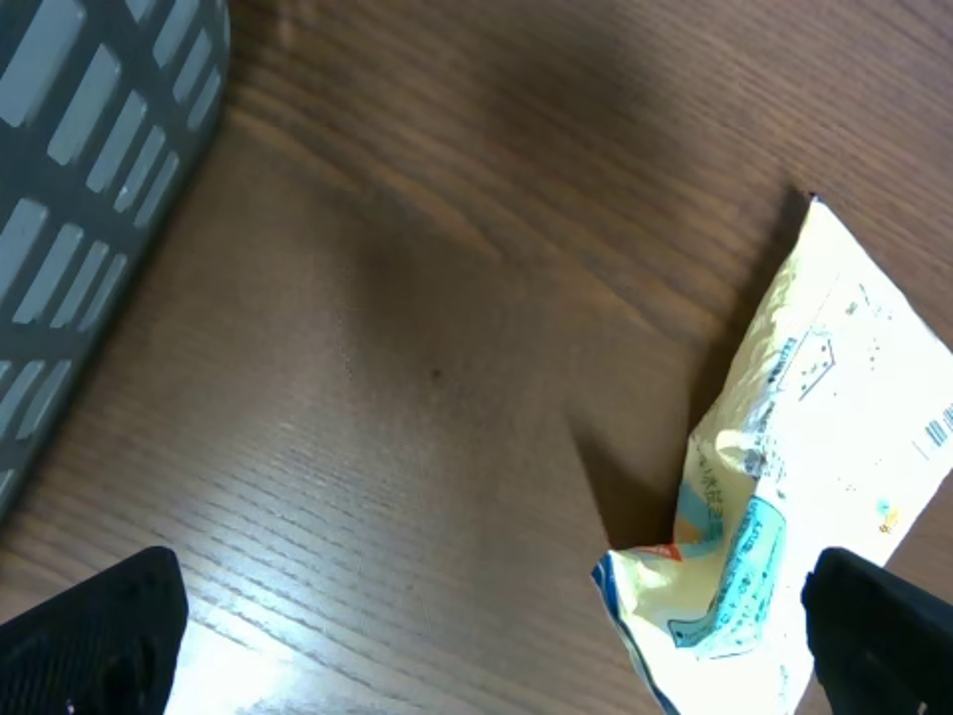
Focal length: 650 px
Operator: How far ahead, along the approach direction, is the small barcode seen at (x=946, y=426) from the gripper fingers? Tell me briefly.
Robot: 156 mm ahead.
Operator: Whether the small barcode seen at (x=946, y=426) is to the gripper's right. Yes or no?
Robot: Yes.
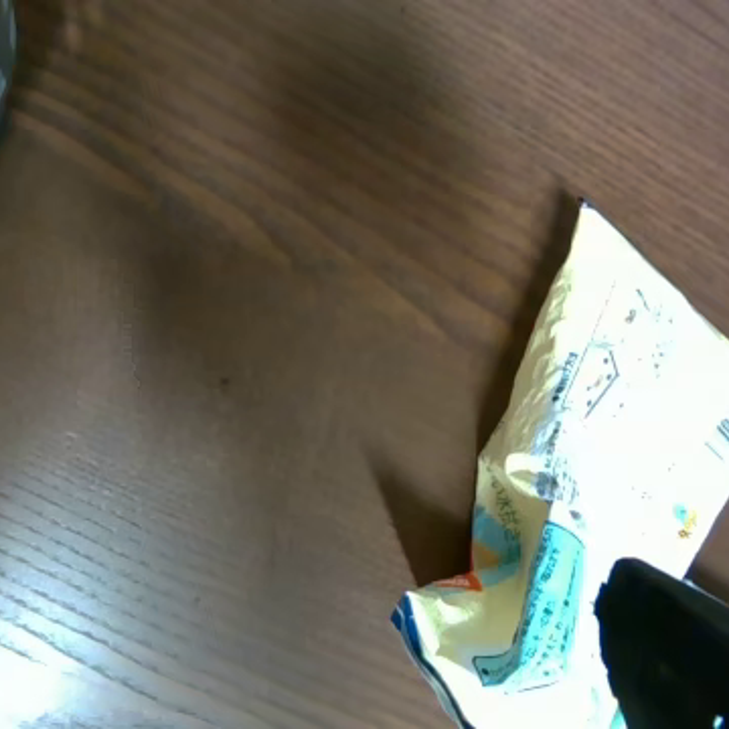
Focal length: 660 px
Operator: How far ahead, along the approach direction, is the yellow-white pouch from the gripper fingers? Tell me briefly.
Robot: 144 mm ahead.
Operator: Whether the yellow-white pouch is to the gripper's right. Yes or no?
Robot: Yes.
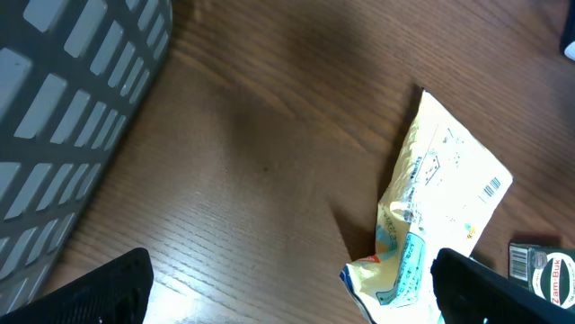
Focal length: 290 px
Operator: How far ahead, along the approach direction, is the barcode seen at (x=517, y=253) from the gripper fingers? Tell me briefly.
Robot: 158 mm ahead.
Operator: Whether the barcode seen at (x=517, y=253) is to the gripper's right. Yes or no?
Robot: Yes.
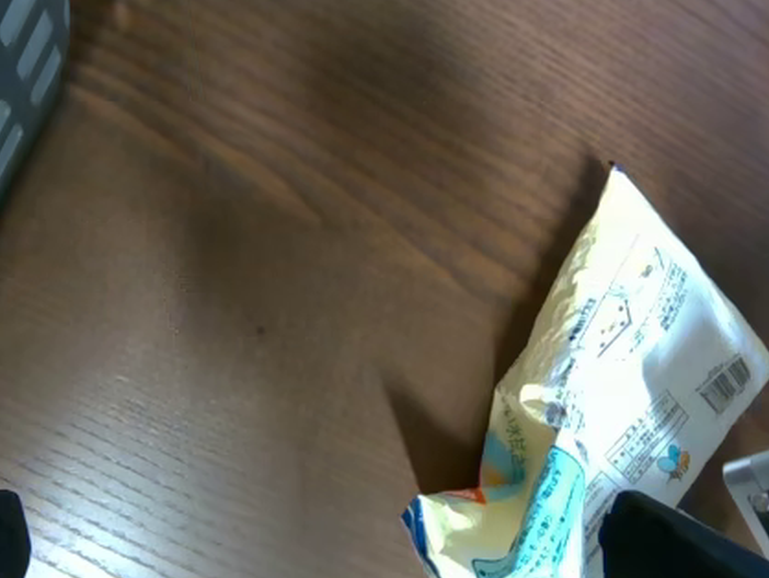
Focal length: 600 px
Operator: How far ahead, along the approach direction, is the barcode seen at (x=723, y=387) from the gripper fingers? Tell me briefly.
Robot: 154 mm ahead.
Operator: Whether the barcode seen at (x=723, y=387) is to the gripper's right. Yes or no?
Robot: Yes.
